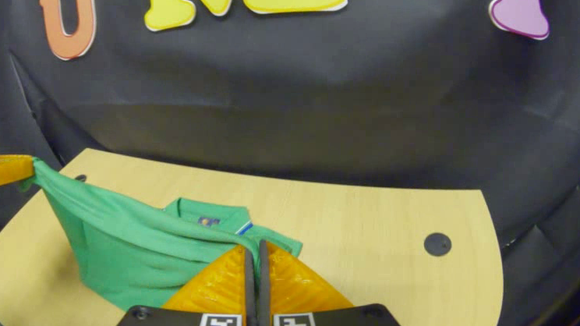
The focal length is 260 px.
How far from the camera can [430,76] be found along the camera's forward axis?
322mm

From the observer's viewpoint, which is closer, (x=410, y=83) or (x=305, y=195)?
(x=410, y=83)

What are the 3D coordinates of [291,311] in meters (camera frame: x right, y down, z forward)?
(0.003, 0.066, 0.082)

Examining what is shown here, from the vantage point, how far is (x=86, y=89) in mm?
460

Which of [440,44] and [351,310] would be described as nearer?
[351,310]

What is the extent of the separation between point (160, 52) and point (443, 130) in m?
0.543

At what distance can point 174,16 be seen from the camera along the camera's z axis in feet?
1.077

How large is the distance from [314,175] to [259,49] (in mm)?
302

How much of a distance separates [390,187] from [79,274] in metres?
0.655

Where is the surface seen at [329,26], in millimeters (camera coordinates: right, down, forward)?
(64, -218, 308)

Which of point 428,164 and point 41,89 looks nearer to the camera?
point 428,164

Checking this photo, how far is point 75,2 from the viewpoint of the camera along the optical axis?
0.299 m

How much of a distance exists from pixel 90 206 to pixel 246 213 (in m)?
0.294

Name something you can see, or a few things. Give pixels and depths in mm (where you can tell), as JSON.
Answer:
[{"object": "green polo shirt", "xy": [121, 242]}, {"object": "collar", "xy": [210, 216], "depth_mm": 441}]

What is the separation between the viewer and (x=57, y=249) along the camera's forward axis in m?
0.326

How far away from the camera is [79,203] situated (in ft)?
0.544

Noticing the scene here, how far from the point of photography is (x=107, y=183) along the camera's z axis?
0.512m

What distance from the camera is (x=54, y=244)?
1.099 feet
